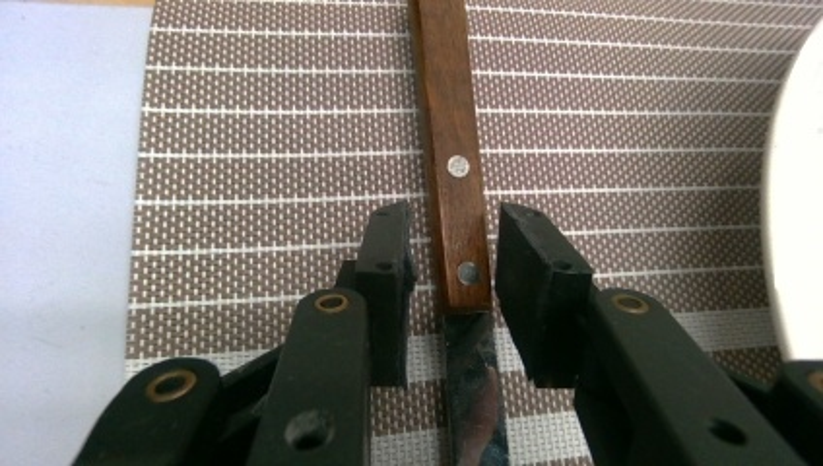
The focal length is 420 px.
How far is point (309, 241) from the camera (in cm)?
11.1
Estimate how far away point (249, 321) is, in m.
0.105
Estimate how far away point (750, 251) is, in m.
0.129
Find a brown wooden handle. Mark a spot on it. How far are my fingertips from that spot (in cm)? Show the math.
Where the fingertips would meet: pixel (449, 240), depth: about 11.2 cm
Brown wooden handle: pixel (449, 216), depth: about 9.8 cm
Forward = object depth - fingertip depth = 9.8 - 11.2 = -1.4 cm
Right of the fingertips: about -0.1 cm
Down from the fingertips: about -0.6 cm
Distance = sqrt(forward^2 + right^2 + down^2) = sqrt((-1.4)^2 + (-0.1)^2 + (-0.6)^2) = 1.5 cm
